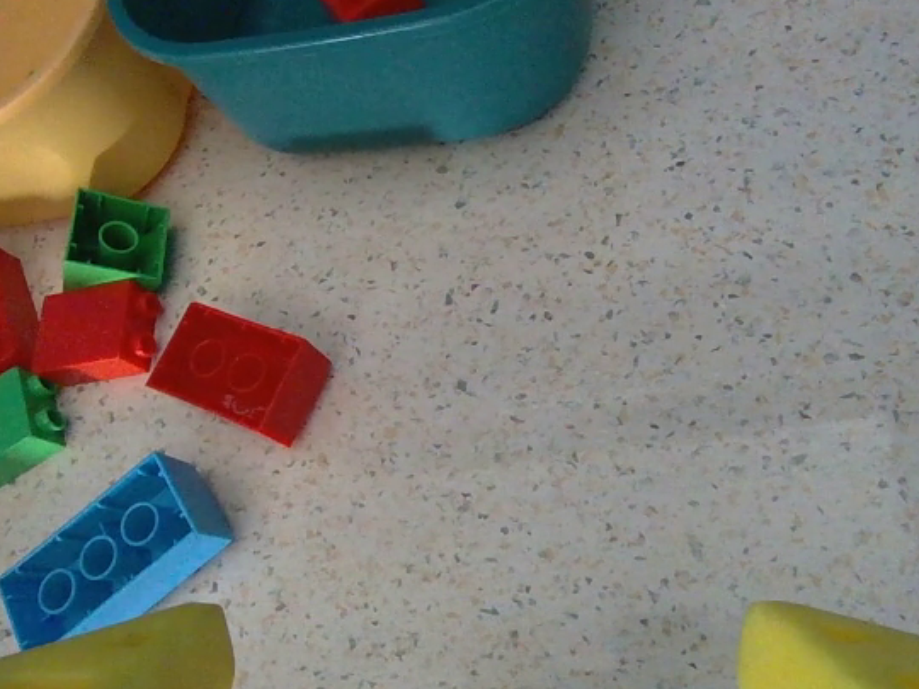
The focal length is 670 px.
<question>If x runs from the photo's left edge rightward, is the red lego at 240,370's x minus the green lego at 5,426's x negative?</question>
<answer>no</answer>
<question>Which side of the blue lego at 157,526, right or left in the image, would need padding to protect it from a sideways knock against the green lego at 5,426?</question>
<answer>left</answer>
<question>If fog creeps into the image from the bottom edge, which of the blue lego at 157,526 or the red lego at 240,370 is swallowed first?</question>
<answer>the blue lego</answer>
